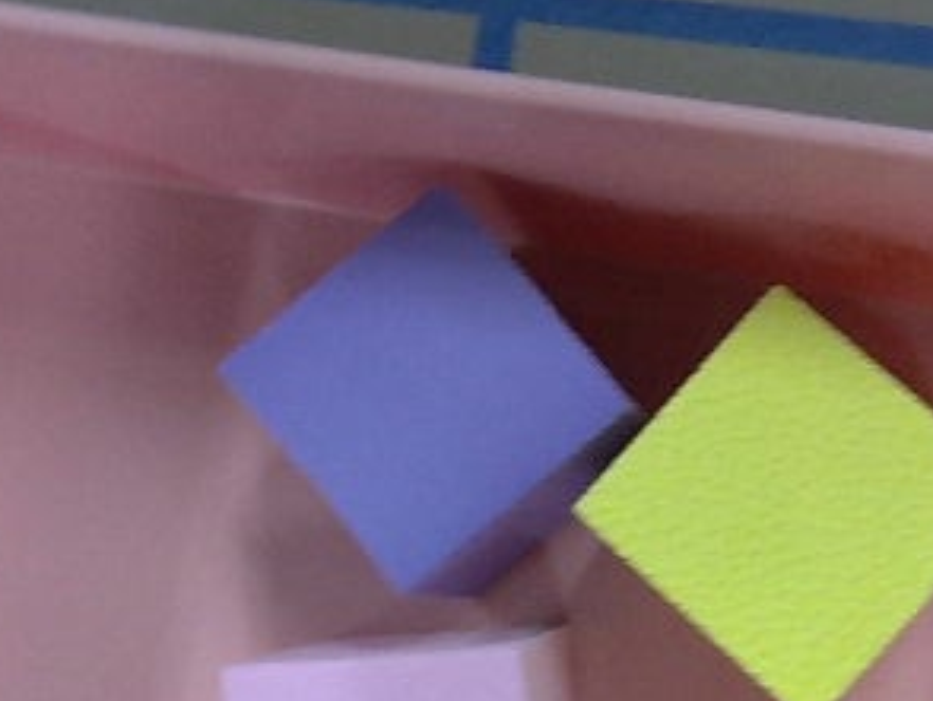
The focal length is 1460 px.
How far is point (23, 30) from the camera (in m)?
0.272
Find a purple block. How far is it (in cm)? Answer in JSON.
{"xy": [426, 385], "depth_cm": 30.0}
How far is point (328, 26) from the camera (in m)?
0.366
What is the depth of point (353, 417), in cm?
30.1
